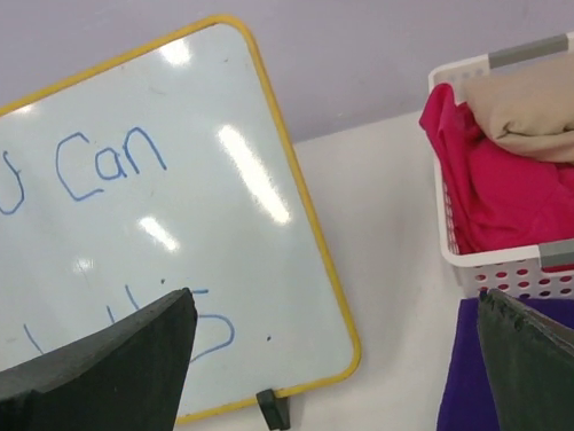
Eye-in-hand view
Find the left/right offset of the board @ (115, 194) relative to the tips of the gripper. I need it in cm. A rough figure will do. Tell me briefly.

17cm to the left, more or less.

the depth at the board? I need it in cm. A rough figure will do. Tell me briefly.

The depth is 37cm.

